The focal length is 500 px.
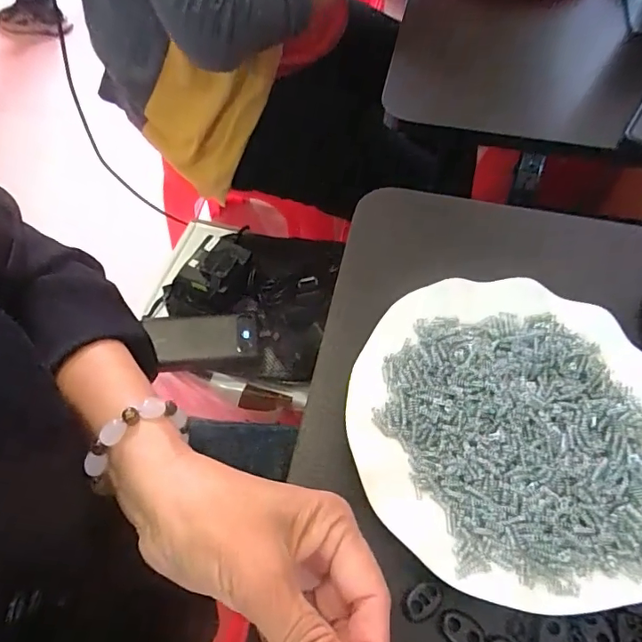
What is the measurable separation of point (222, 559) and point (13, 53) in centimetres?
247.7

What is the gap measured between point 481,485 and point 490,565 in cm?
3.9

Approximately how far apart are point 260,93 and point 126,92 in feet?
0.67

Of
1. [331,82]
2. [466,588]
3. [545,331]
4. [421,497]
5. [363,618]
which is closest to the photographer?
[363,618]

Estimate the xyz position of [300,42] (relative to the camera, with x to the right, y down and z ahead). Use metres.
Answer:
(-0.030, -0.393, 0.712)

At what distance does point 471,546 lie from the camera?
9.79 inches

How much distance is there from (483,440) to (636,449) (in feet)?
0.26

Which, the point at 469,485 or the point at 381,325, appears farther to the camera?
the point at 381,325

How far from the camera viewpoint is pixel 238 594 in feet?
0.62

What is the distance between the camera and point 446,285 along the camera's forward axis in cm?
32.3

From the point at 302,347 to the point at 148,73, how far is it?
16.09 inches

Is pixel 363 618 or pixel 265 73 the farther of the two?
pixel 265 73

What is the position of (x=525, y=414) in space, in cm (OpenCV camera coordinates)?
(11.4, 5.3, 28.0)

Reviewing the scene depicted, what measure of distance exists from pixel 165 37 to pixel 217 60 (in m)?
0.09

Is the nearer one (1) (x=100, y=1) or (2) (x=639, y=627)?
(2) (x=639, y=627)

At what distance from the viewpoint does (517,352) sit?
11.86 inches

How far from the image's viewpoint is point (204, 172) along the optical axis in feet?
2.45

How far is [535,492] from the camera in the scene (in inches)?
10.12

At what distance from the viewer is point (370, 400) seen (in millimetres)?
287

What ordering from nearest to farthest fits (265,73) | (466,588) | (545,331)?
(466,588)
(545,331)
(265,73)

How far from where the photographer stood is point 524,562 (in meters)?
0.24

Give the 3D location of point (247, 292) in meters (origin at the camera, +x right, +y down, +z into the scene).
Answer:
(-0.098, -0.037, 0.660)

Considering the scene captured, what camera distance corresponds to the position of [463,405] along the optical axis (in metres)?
0.29
